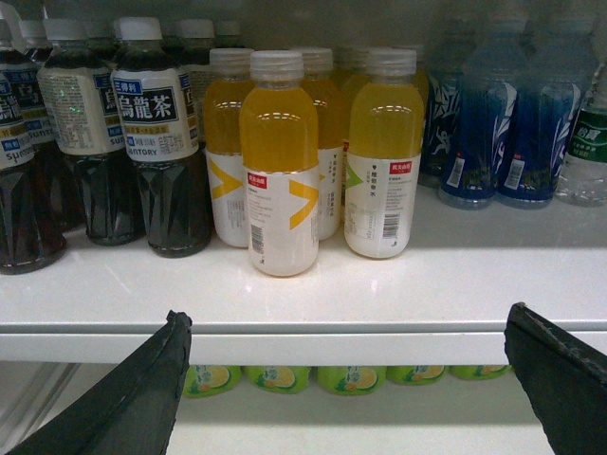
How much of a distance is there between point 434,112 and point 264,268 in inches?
12.52

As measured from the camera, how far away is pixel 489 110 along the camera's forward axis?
41.9 centimetres

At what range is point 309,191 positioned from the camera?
1.020 ft

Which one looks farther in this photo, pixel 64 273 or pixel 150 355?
pixel 64 273

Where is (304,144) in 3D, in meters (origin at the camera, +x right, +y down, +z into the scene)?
(-0.004, -0.071, 0.293)

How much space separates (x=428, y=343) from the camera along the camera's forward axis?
300 millimetres

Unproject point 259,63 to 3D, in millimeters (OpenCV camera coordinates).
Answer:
(-37, -124, 271)

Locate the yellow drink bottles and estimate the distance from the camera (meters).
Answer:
(282, 160), 0.290 meters

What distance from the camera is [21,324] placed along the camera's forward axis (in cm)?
29.7

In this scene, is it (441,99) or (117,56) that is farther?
(441,99)

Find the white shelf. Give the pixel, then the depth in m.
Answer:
[313,309], 0.311 m

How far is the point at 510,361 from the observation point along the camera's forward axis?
98 millimetres

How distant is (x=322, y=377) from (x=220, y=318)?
26.3cm

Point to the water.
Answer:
(590, 145)

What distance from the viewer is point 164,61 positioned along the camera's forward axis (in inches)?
11.88

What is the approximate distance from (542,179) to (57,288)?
532mm

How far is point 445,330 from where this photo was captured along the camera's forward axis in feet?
0.99

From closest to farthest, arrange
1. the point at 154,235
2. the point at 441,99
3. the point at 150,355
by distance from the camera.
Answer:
1. the point at 150,355
2. the point at 154,235
3. the point at 441,99

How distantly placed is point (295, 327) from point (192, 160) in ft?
0.57

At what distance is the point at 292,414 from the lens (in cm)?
51.2
